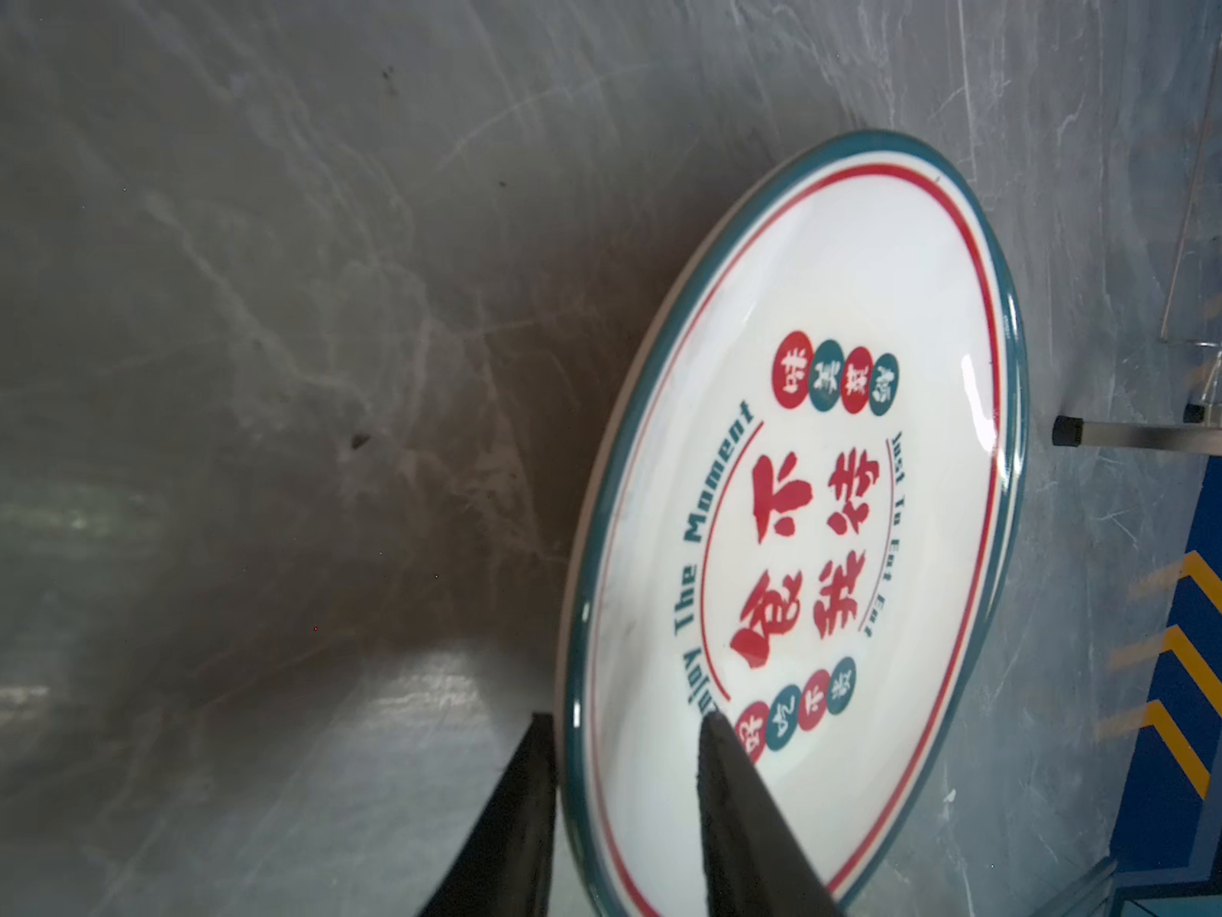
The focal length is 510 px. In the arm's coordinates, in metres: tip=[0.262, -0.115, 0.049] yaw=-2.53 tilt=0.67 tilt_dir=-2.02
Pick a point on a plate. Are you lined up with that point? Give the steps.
Plate: pixel (799, 520)
Where the gripper would land if lowered vertically: (617, 723)
Gap right in the picture ≈ 0.073 m
Gap up in the picture ≈ 0.022 m
Picture right, in the arm's axes = (cos(yaw), sin(yaw)) = (cos(-2.53), sin(-2.53)) = (-0.819, -0.574)
Picture up, in the arm's axes = (-sin(yaw), cos(yaw)) = (0.574, -0.819)
Move = gap right * picture right + gap up * picture up = 0.073 * (-0.819, -0.574) + 0.022 * (0.574, -0.819) = (-0.047, -0.060) m
New position = tip + move = (0.262, -0.115) + (-0.047, -0.060) = (0.215, -0.175) m
Length of the move = sqrt((-0.047)^2 + (-0.060)^2) = 0.076 m
Lined up (within 0.02 m)? 0.076 >= 0.02, so no
